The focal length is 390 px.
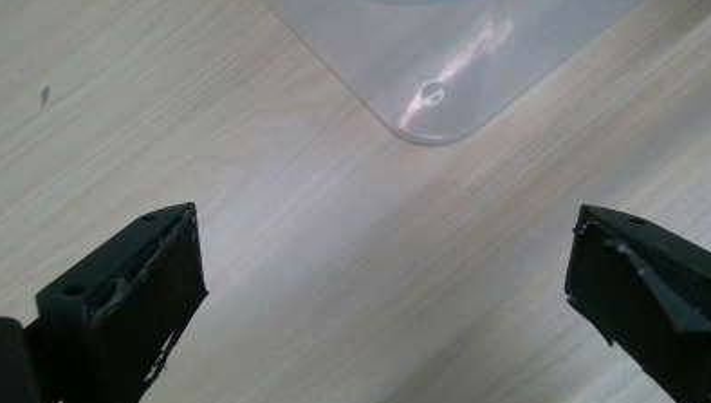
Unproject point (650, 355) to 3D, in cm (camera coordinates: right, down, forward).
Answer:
(5.4, 2.8, 7.2)

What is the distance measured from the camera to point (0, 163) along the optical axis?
244 millimetres

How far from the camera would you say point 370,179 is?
0.189 meters

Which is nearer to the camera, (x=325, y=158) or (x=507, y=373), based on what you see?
(x=507, y=373)

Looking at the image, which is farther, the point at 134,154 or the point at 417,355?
the point at 134,154

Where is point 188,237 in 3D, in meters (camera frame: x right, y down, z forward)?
(-0.037, 0.008, 0.086)

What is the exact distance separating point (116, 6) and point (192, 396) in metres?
0.267

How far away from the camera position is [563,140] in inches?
6.90

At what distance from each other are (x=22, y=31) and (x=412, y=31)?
29.3 centimetres

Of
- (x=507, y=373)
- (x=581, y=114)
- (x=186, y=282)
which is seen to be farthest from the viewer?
(x=581, y=114)

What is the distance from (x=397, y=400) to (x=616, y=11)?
20.6cm

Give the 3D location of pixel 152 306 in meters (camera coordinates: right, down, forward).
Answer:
(-0.038, 0.020, 0.072)

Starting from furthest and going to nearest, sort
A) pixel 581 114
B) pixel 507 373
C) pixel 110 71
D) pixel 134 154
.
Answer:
pixel 110 71 > pixel 134 154 > pixel 581 114 > pixel 507 373

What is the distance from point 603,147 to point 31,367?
0.648 ft

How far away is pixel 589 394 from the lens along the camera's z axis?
14.1cm

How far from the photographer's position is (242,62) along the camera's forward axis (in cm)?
23.0

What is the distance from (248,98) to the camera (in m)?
0.220

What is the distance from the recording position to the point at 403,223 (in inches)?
7.02

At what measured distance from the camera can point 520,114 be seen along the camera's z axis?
0.602ft

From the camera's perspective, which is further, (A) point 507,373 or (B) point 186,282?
(A) point 507,373

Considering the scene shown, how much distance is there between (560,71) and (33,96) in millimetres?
325

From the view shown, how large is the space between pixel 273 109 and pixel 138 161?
8.5cm

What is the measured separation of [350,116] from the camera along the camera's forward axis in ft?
0.664
